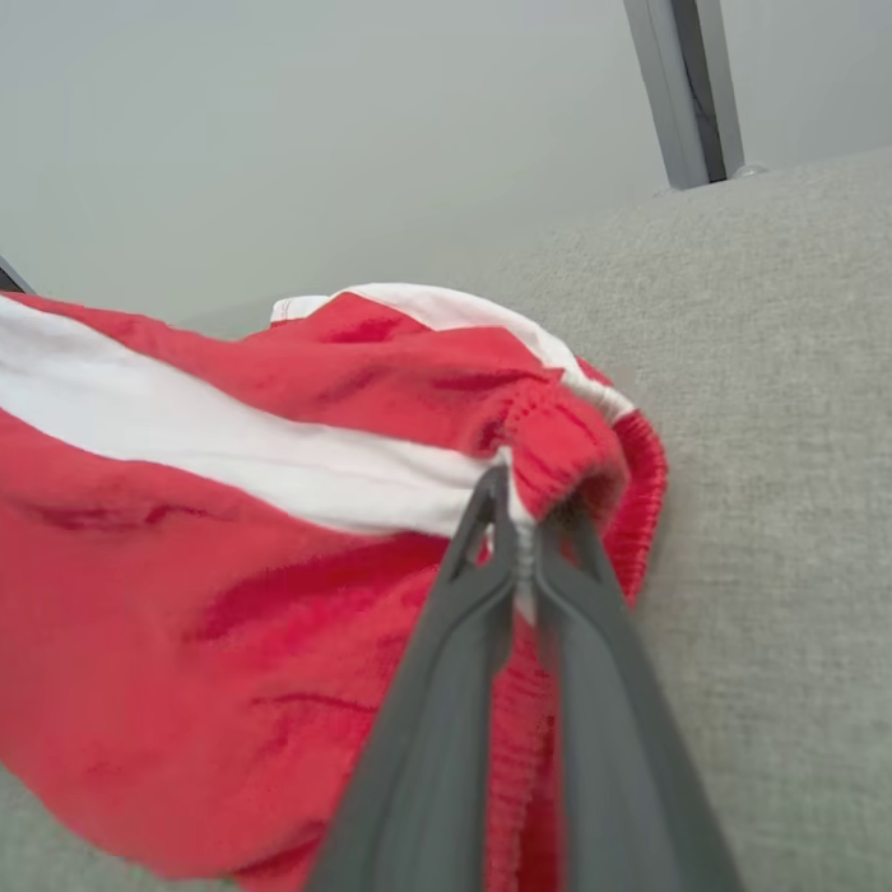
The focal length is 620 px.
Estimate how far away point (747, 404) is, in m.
0.18
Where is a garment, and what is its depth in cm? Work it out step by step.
Position in the image: (139, 505)
Edges: (174, 874), (210, 340)
Size in the image = √((210 − 174)² + (874 − 340)²) = 535 px
True size ≈ 13.0 cm
Distance from the camera = focal length × true size ÷ size in the image = 620 × 13.0 ÷ 535 = 15.1 cm
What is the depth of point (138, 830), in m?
0.14
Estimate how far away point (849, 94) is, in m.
0.51
